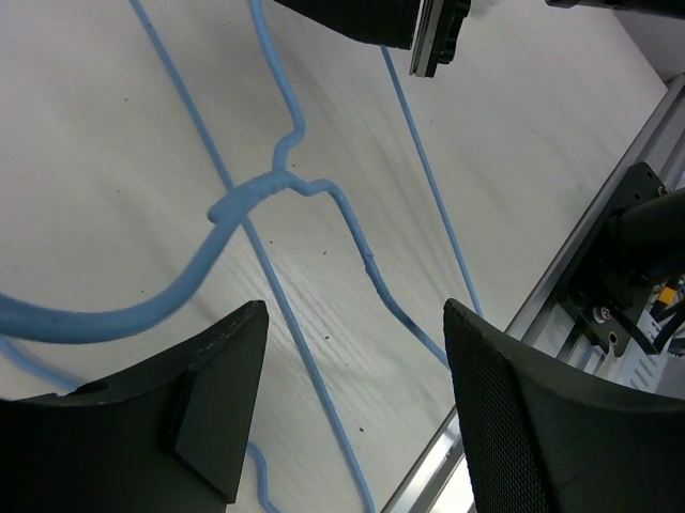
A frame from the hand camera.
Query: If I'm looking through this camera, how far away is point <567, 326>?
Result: Approx. 30.3 cm
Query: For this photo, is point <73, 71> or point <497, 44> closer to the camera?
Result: Point <73, 71>
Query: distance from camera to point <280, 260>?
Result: Approx. 22.1 cm
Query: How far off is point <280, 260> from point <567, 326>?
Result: Approx. 21.8 cm
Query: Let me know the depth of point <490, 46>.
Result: Approx. 35.4 cm
